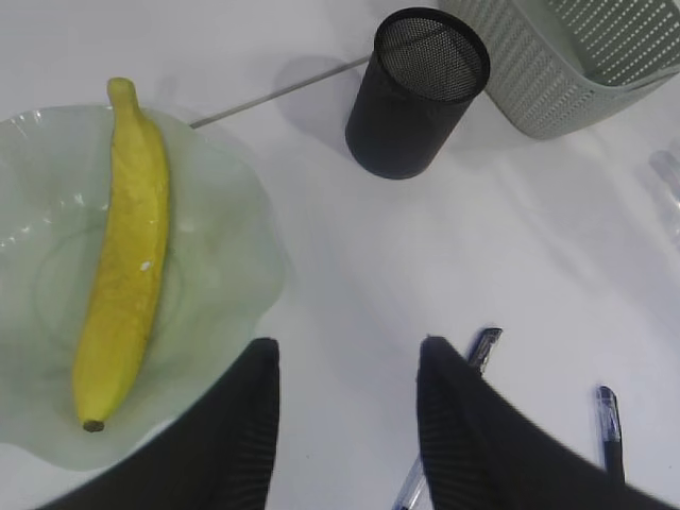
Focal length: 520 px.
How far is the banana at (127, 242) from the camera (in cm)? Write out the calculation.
Physical size ≈ 17.6 cm
Edge pixels: (106, 418), (143, 114)
Apparent size = √((143 - 106)² + (418 - 114)²) = 306 px
Distance from the camera = focal length · physical size / apparent size = 520 · 17.6 / 306 = 29.9 cm
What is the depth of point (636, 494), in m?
0.064
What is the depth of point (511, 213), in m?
0.441
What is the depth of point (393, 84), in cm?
33.9
